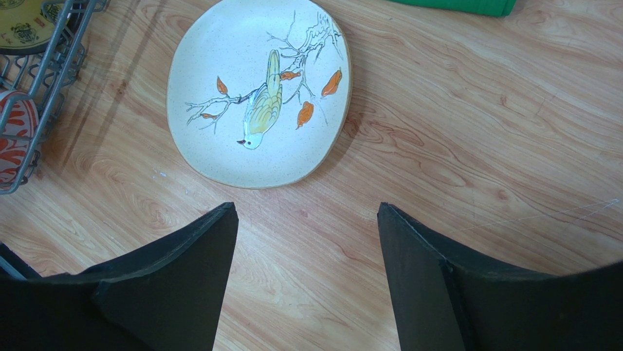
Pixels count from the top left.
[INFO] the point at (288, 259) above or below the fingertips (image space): below
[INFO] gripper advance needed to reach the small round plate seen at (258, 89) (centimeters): 19.4
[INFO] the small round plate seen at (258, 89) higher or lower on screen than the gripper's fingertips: higher
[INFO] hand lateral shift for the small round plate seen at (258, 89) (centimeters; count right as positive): -5.1
